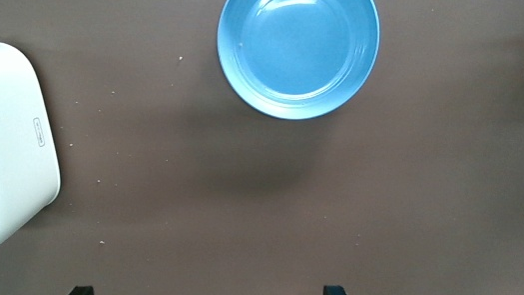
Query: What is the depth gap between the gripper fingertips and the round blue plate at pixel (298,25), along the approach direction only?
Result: 0.339 meters
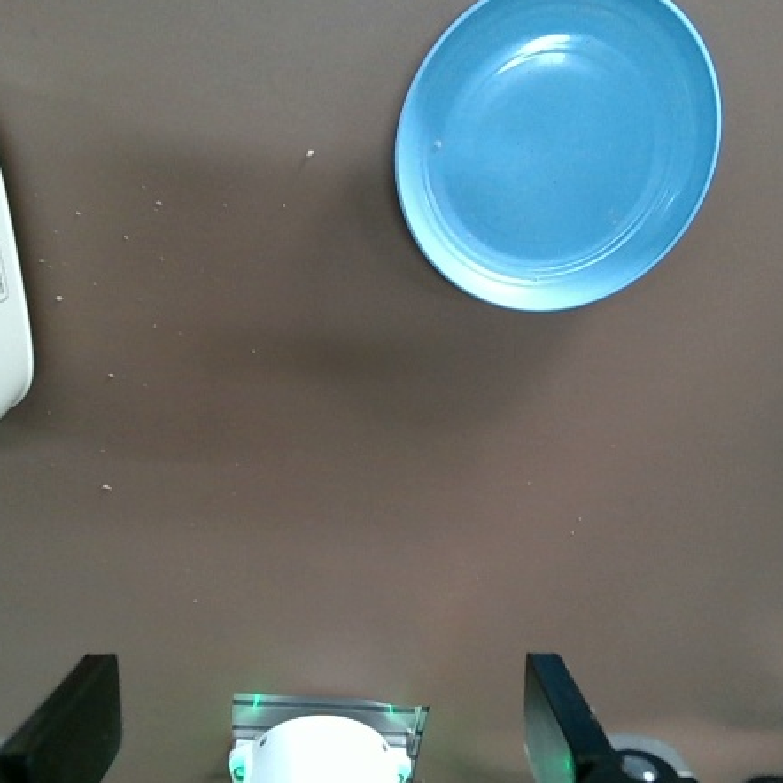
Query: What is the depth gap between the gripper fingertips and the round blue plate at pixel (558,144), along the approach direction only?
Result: 0.285 meters
